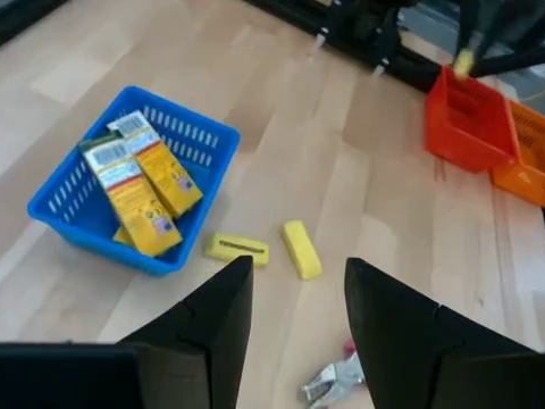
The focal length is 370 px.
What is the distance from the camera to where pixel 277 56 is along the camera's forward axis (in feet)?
1.765

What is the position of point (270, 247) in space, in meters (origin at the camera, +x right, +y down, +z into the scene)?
(-0.002, 0.042, 0.362)

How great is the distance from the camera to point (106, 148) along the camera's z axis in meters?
0.284

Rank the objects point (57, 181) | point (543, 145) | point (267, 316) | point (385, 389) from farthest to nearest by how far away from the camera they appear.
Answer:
point (543, 145), point (267, 316), point (57, 181), point (385, 389)

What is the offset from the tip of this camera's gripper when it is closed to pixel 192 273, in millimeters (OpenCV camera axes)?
(-78, 40, 211)

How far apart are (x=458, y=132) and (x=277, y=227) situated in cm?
28.9

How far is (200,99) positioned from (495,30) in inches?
12.51

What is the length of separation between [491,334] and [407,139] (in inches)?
20.07

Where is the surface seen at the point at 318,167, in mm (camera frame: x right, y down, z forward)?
(55, -44, 443)

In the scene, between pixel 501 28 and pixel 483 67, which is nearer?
pixel 501 28

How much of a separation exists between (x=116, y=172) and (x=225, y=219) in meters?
0.116

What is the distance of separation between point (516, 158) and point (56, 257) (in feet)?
1.823

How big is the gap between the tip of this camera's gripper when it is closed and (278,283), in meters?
0.241

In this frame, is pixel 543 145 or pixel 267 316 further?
pixel 543 145

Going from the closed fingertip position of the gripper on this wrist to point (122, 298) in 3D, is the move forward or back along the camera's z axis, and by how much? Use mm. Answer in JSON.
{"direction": "forward", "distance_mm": 180}

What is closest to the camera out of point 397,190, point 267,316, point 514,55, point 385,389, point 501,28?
point 385,389

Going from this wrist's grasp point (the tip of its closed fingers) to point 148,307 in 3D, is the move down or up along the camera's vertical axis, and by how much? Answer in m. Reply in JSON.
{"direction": "down", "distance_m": 0.063}

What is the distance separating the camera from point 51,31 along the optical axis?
0.416 metres

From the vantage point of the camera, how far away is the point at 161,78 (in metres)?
0.435

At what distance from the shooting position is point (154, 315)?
0.291m

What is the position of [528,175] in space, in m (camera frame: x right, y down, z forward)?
(0.352, -0.040, 0.510)

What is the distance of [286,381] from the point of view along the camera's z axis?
0.299m

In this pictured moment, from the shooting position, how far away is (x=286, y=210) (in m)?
0.393

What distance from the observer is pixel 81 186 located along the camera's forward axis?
29.9cm

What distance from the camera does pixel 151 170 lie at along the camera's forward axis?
1.034 feet

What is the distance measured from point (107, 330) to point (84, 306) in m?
0.026

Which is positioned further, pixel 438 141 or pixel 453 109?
pixel 453 109
